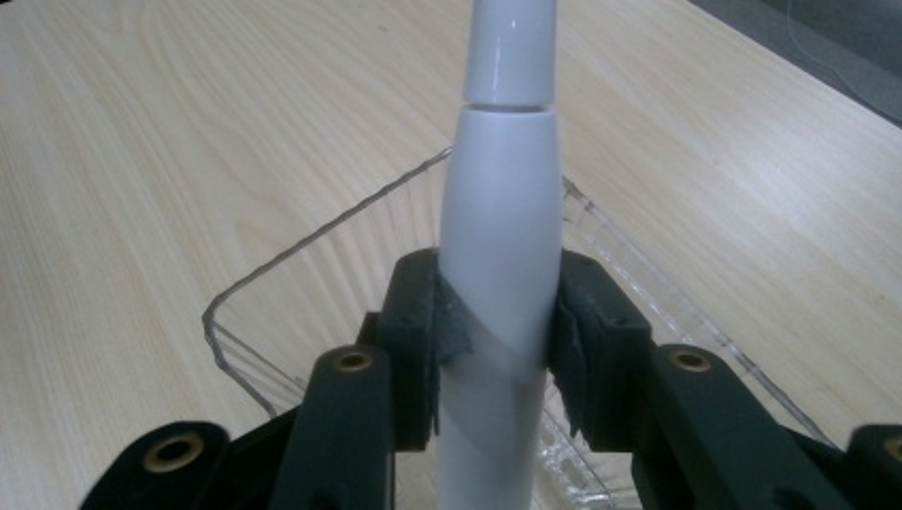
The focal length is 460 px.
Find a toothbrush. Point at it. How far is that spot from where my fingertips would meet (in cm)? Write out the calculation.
Where the fingertips would meet: pixel (486, 290), depth: about 11.2 cm
Toothbrush: pixel (498, 245), depth: about 8.5 cm
Ahead = object depth - fingertip depth = 8.5 - 11.2 = -2.7 cm
Right of the fingertips: about 0.0 cm
Down from the fingertips: about -1.0 cm
Distance = sqrt(ahead^2 + right^2 + down^2) = sqrt((-2.7)^2 + 0.0^2 + (-1.0)^2) = 2.9 cm
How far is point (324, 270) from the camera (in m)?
0.23
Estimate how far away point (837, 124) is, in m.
0.30
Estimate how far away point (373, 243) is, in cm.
23.9
